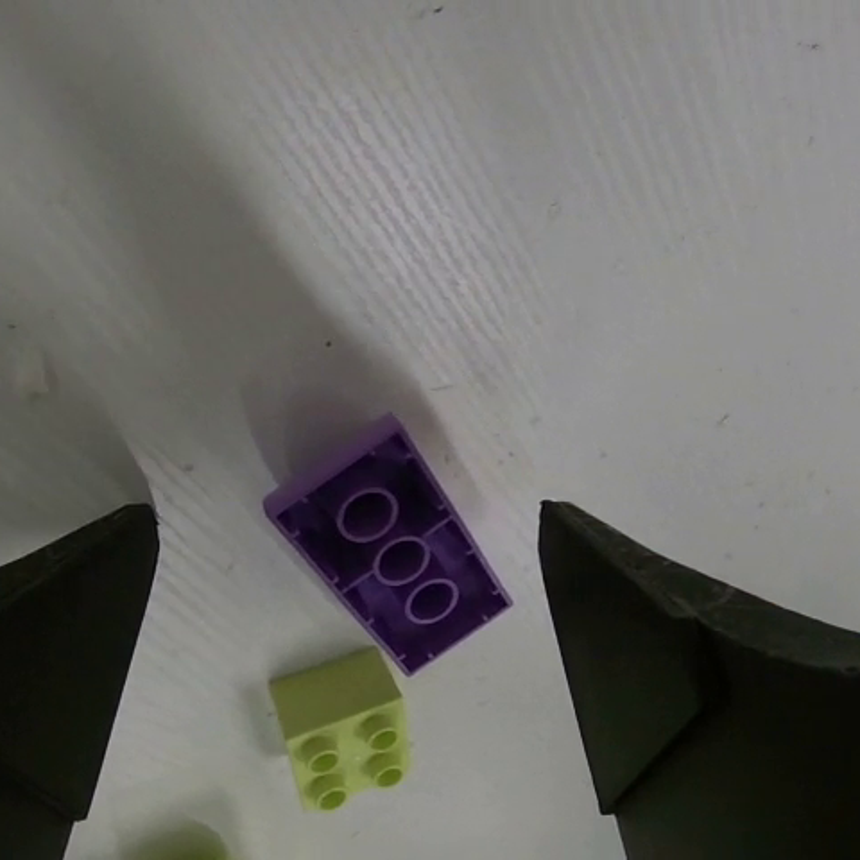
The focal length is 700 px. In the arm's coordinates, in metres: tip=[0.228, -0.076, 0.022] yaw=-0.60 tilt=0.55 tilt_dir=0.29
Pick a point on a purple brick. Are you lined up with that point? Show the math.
Purple brick: pixel (369, 518)
Going straight down, the gripper lands at: (341, 516)
Error right in the image ≈ 0.006 m
Error up in the image ≈ 0.000 m
Image right, in the arm's axes = (cos(yaw), sin(yaw)) = (cos(-0.60), sin(-0.60)) = (0.825, -0.565)
Image up, in the arm's axes = (-sin(yaw), cos(yaw)) = (0.565, 0.825)
Move = error right × image right + error up × image up = 0.006 × (0.825, -0.565) + 0.000 × (0.565, 0.825) = (0.005, -0.003) m
Goal = tip + move = (0.228, -0.076) + (0.005, -0.003) = (0.233, -0.079) m
Distance to move = √(0.005² + (-0.003)²) = 0.006 m
Lined up (within 0.02 m)? 0.006 < 0.02, so yes
